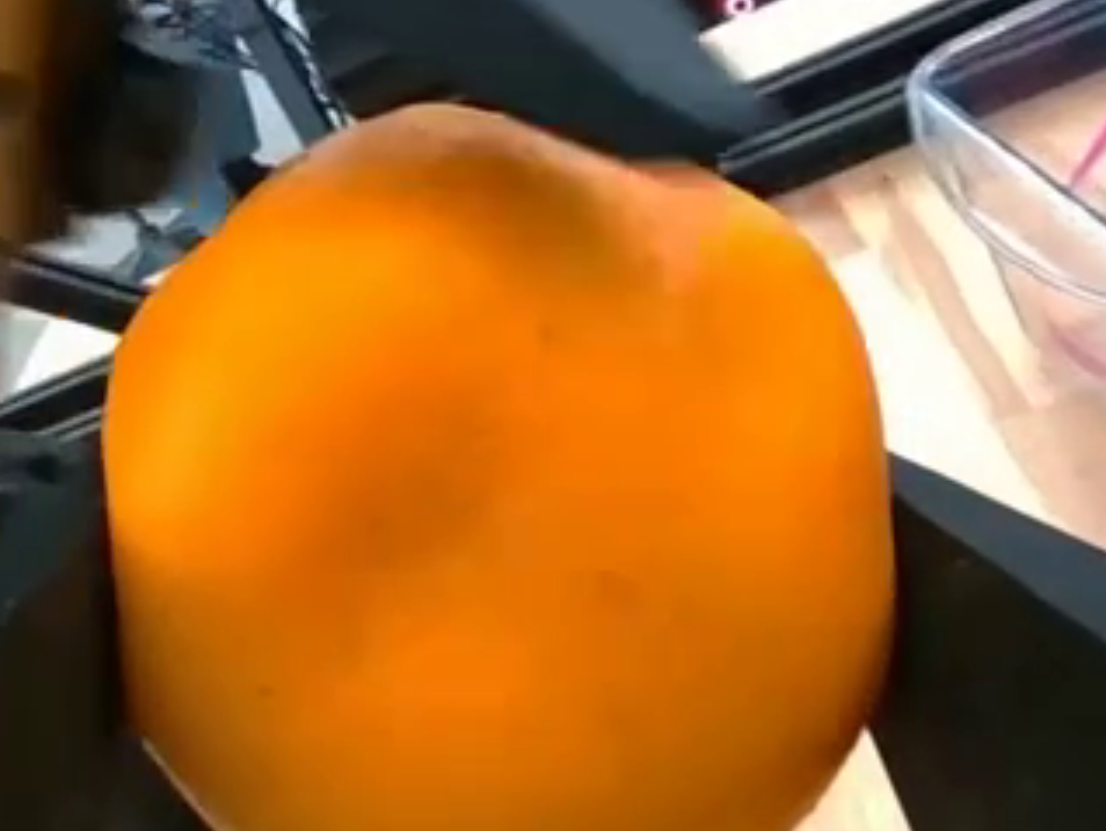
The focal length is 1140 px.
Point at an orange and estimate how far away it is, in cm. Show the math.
Position in the image: (499, 516)
Edge pixels: (109, 518), (888, 518)
Apparent span = 888 − 109 = 779 px
Physical span ≈ 6.1 cm
Depth = focal length × physical span ÷ apparent span = 1140 × 6.1 ÷ 779 = 8.9 cm
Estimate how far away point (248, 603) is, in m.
0.088
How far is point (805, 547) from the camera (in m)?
0.085
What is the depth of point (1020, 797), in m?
0.076
